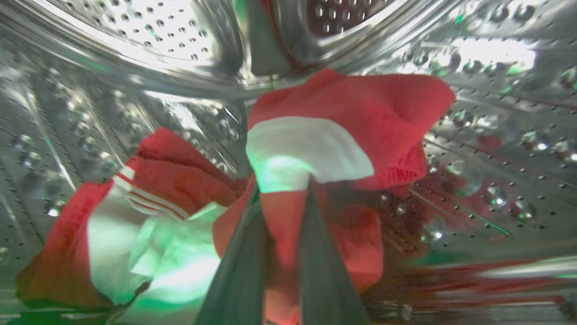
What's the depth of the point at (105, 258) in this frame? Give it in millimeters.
138 millimetres.
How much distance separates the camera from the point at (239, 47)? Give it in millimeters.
279 millimetres.
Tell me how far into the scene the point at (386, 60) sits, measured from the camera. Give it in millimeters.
258 millimetres.
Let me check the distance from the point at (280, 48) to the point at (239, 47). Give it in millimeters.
52 millimetres.
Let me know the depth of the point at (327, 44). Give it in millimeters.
271 millimetres.
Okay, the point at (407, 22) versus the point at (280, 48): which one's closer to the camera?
The point at (407, 22).
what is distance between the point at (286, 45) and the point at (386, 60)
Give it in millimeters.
122 millimetres.
